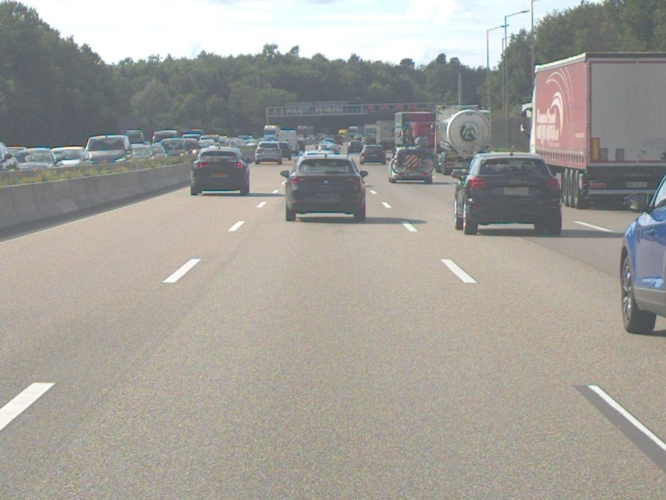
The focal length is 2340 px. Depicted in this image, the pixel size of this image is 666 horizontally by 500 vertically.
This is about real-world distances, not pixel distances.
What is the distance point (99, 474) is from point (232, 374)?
16.5ft

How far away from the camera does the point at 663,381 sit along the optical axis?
15605mm

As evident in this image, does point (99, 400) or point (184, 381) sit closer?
point (99, 400)

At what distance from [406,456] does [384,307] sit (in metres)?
11.0

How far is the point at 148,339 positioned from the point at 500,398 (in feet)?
16.2

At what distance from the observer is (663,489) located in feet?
34.9

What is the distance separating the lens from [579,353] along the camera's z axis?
58.0 ft

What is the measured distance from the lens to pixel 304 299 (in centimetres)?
2391

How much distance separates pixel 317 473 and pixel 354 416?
7.87ft

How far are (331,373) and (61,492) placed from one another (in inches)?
229

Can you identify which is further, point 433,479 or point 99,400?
point 99,400

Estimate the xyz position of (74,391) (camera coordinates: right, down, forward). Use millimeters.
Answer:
(-1639, 891, 14859)

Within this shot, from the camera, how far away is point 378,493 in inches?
412

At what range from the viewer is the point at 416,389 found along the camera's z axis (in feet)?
49.6

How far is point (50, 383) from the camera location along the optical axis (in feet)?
50.0

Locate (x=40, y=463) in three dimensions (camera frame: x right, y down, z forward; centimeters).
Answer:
(-142, 103, 1140)

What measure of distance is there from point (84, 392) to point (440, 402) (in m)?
2.27

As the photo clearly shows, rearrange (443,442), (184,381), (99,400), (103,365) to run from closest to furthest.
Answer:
1. (443,442)
2. (99,400)
3. (184,381)
4. (103,365)

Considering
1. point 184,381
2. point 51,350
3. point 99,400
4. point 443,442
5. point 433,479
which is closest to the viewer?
point 433,479

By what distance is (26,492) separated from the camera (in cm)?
1052

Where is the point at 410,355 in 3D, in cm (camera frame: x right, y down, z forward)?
(58, 78, 1754)

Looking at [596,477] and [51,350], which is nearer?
[596,477]

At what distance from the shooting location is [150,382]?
15382 millimetres
